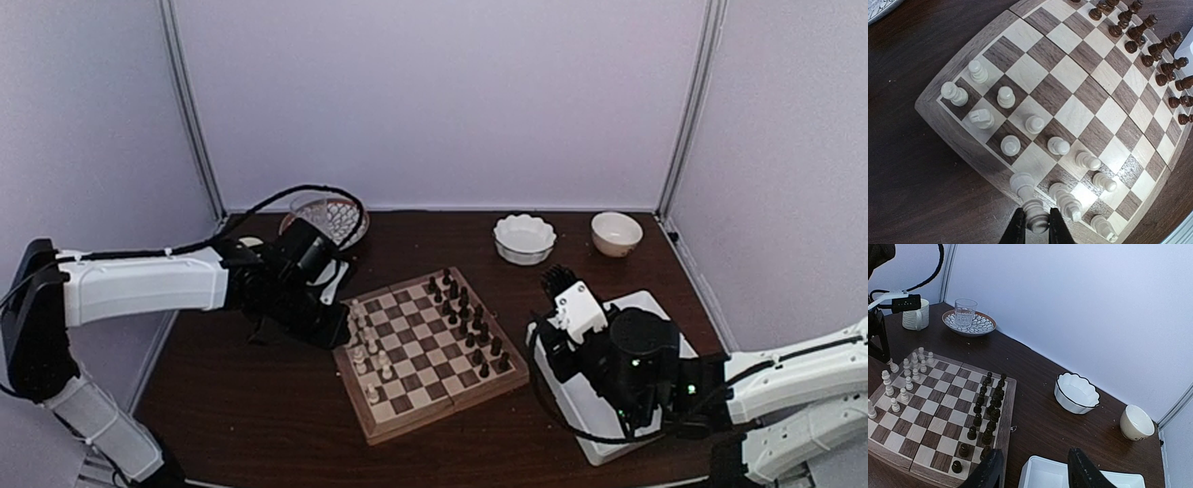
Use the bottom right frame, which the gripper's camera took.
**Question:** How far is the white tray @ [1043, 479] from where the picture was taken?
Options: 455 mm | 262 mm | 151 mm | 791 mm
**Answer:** 262 mm

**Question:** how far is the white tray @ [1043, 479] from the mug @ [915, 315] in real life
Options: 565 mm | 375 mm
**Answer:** 565 mm

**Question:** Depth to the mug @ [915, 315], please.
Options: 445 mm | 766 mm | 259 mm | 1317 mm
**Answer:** 445 mm

